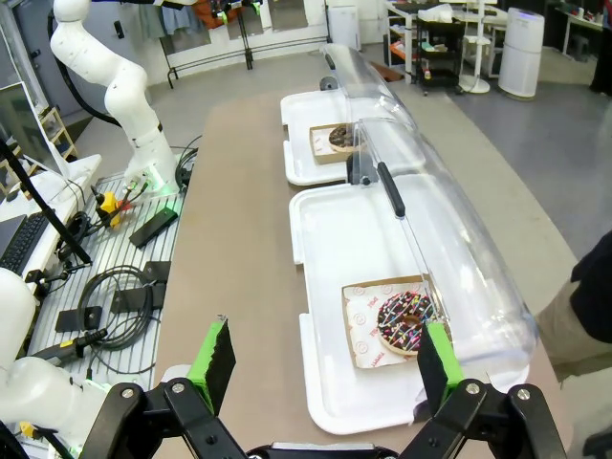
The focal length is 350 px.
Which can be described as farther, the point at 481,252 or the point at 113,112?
the point at 113,112

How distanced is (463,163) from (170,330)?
223.8 centimetres

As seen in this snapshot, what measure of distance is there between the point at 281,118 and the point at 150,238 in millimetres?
493

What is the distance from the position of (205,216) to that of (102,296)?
373mm

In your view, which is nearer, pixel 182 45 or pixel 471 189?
pixel 471 189

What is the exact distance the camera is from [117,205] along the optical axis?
0.954 metres

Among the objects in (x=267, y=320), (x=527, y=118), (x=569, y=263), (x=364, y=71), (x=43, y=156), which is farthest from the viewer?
(x=527, y=118)

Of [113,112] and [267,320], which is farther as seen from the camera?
[113,112]

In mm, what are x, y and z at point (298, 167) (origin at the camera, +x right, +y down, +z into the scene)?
(-28, -155, 768)

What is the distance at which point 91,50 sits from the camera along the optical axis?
0.701 meters

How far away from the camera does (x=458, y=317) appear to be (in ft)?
1.087

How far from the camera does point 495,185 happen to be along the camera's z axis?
2039 millimetres

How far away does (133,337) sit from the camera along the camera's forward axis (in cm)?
68.9

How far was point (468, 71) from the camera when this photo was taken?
304.3cm

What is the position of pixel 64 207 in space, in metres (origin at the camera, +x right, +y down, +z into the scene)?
(-0.851, -0.102, 0.985)

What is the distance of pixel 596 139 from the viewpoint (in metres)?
2.341

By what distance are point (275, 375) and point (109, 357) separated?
0.457 meters

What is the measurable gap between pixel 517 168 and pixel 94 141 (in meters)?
4.073

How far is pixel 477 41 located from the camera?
261.5cm

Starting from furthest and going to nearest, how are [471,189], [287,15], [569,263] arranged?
[287,15]
[471,189]
[569,263]

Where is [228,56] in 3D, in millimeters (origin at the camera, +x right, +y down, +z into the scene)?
(-1060, -2296, 3943)

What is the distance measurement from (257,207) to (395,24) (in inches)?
134.59

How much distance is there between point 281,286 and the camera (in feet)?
1.856
